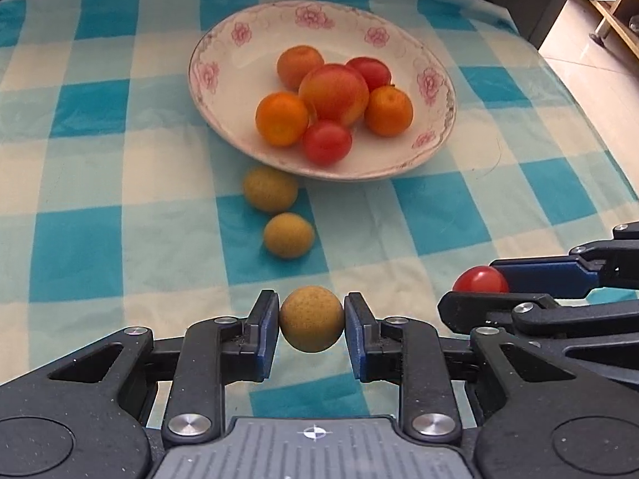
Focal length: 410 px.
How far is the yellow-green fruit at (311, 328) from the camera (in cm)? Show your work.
True size ~ 2.4 cm
Edge pixels: (311, 286), (311, 352)
Size in the image = 352 - 286 = 66 px
Distance from the camera = focal length * true size / size in the image = 410 * 2.4 / 66 = 14.9 cm
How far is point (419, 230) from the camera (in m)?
0.251
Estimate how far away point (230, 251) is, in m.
0.223
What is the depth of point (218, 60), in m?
0.275
